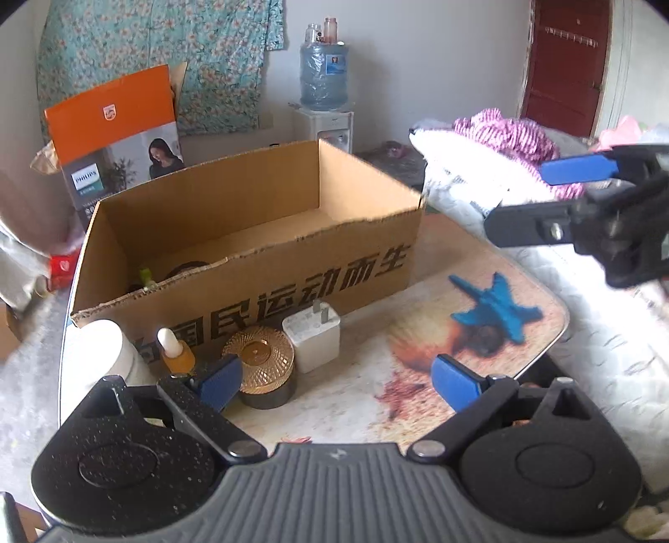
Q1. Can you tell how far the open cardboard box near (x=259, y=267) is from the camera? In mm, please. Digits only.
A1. 217

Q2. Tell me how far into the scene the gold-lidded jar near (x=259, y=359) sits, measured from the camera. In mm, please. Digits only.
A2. 224

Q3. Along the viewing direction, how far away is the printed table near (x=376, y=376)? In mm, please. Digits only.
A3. 263

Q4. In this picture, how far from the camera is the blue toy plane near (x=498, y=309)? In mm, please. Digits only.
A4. 322

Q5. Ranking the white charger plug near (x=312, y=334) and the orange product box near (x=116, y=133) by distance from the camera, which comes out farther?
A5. orange product box

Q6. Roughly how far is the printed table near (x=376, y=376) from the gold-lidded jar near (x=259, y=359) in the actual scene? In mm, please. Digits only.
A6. 103

